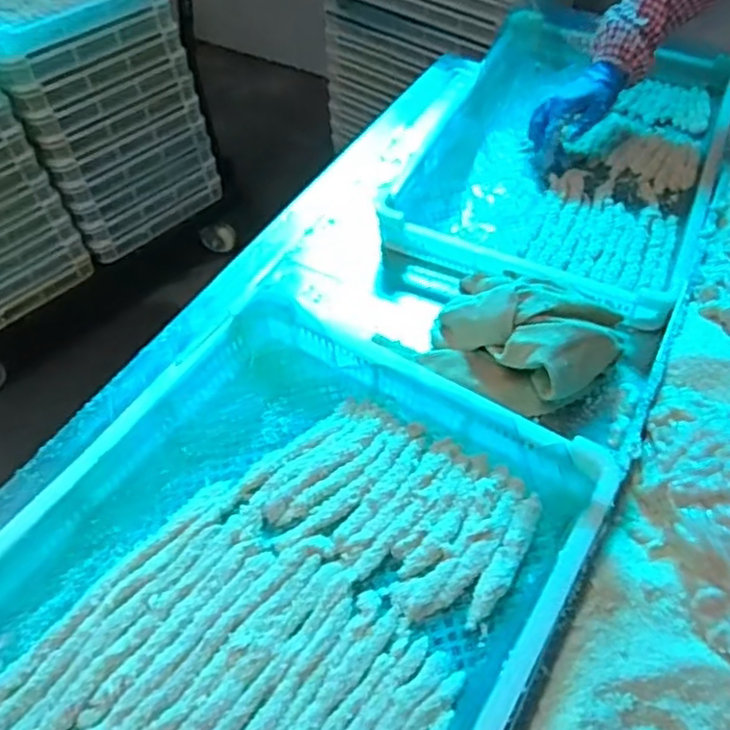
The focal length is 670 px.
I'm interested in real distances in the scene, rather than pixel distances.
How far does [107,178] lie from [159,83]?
262 millimetres

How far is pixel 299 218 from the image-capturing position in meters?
0.967

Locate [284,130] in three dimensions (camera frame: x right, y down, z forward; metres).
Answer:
(-0.267, -0.835, 2.442)

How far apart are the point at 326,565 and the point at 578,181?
661mm

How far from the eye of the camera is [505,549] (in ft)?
1.758

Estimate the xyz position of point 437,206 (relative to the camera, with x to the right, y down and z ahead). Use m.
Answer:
(0.104, -0.215, 0.906)

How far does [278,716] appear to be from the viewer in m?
0.479

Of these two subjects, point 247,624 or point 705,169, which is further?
point 705,169

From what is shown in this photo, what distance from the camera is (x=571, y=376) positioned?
67.0 centimetres

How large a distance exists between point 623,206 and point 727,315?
286mm

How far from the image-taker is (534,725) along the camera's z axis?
46.4 centimetres

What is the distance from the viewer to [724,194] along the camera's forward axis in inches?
31.82

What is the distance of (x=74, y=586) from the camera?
560 mm

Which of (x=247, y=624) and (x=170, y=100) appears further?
(x=170, y=100)

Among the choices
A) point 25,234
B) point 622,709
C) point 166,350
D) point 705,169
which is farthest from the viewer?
point 25,234

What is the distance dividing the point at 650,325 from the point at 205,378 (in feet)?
1.655

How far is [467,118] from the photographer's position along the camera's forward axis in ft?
3.298

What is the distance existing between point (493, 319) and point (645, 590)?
30.9 cm

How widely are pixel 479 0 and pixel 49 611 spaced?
1623mm

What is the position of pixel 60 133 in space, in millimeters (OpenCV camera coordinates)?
(-659, -513, 1580)

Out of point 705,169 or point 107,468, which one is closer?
point 107,468

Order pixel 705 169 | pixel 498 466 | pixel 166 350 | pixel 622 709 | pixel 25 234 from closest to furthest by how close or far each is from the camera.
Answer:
pixel 622 709 → pixel 498 466 → pixel 166 350 → pixel 705 169 → pixel 25 234

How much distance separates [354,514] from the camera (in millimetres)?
568
